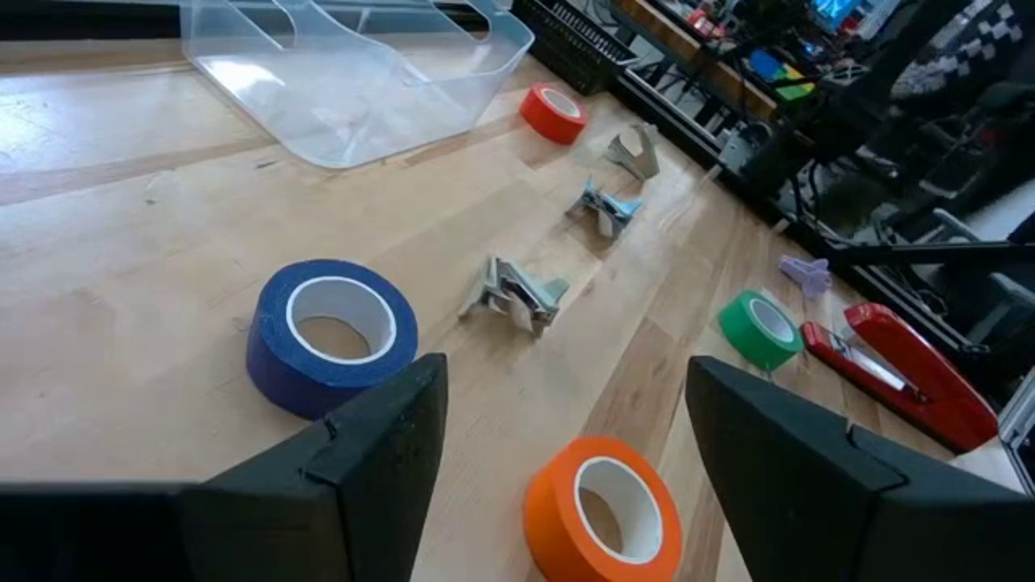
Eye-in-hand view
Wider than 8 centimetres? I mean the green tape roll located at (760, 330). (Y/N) N.
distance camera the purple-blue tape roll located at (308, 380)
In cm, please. 18.4 centimetres.
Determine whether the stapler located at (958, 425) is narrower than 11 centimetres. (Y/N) Y.
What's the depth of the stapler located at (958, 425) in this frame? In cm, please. 46.9 centimetres.
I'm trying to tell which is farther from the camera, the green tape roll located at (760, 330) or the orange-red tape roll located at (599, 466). The green tape roll.
